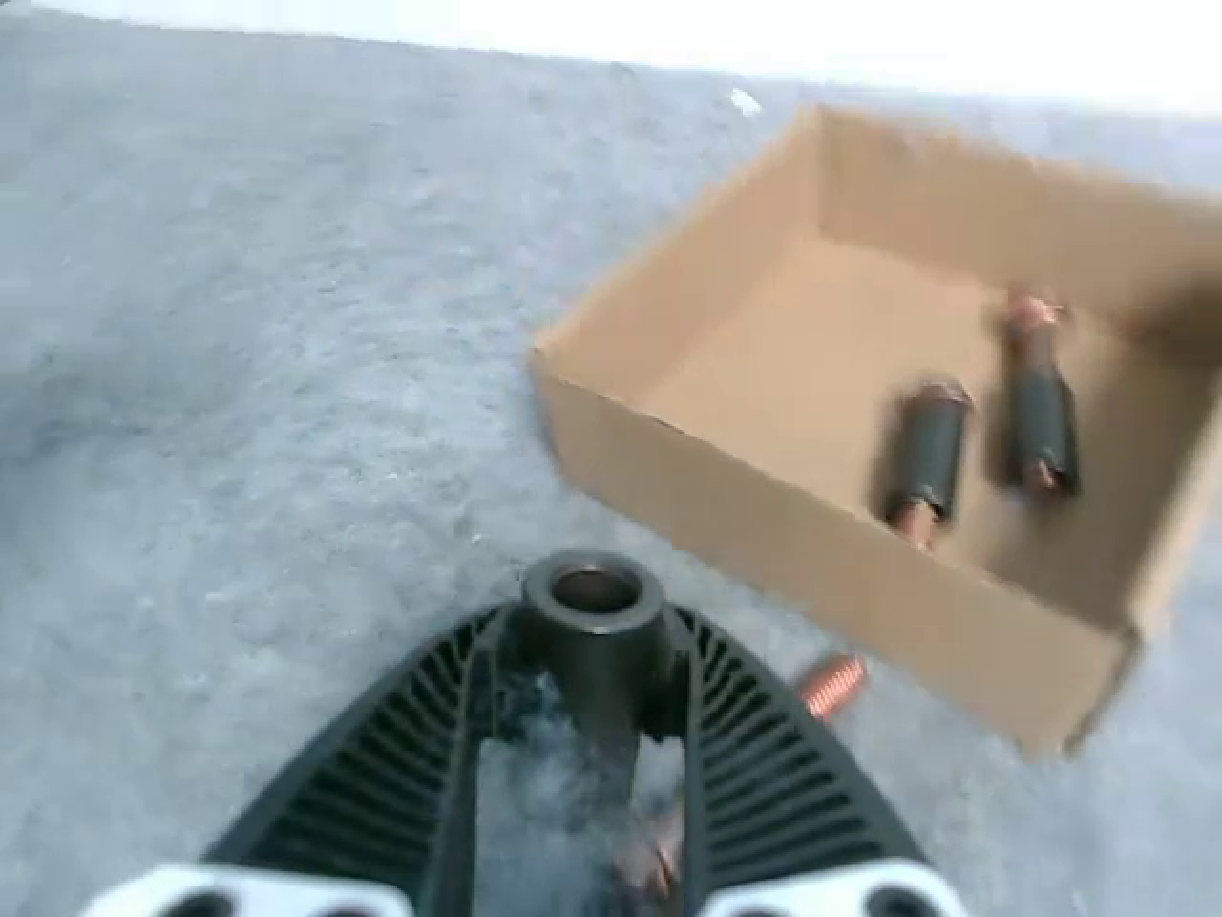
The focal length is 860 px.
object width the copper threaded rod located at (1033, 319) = 14 millimeters.
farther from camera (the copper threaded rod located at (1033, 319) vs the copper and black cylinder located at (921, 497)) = The copper threaded rod.
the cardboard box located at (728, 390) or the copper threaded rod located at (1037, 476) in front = The copper threaded rod.
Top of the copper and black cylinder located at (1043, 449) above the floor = 18 millimeters.
